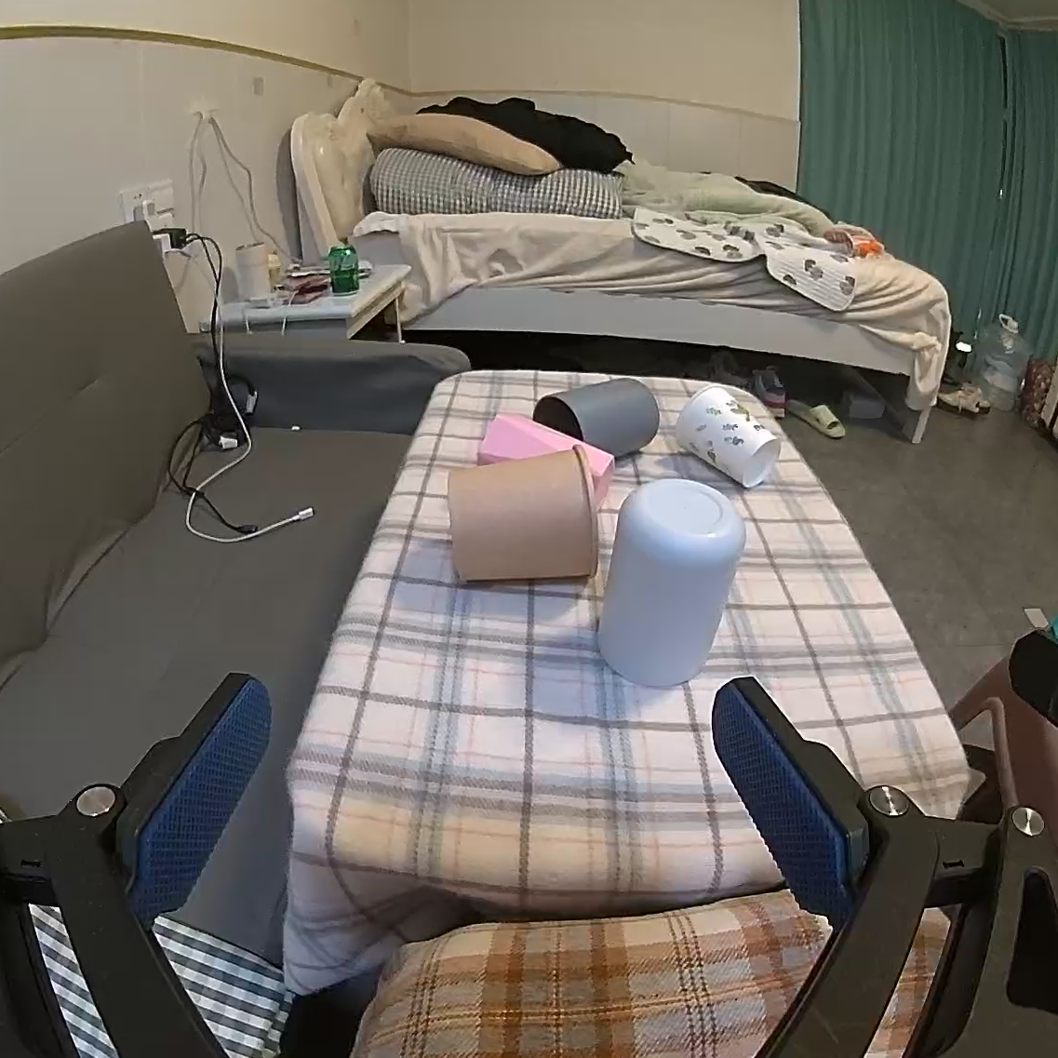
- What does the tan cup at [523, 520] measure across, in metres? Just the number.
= 0.087
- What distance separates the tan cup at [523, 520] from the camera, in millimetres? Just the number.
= 347
